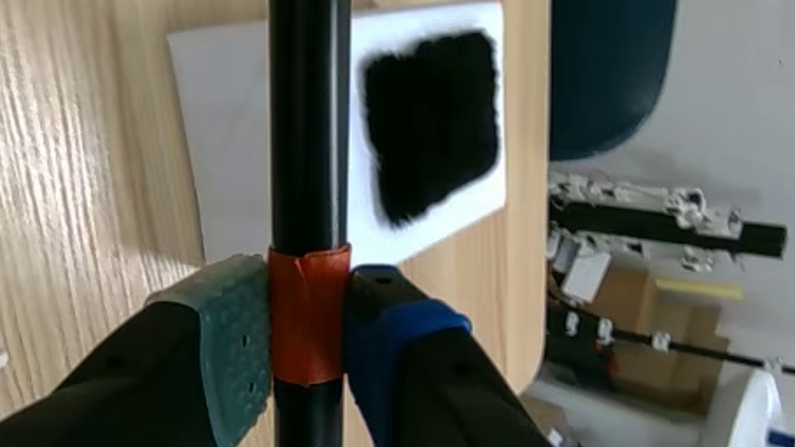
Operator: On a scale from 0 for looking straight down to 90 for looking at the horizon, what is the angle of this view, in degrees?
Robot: 54 deg
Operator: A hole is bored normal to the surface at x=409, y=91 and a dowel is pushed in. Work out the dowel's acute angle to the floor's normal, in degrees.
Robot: 8 deg
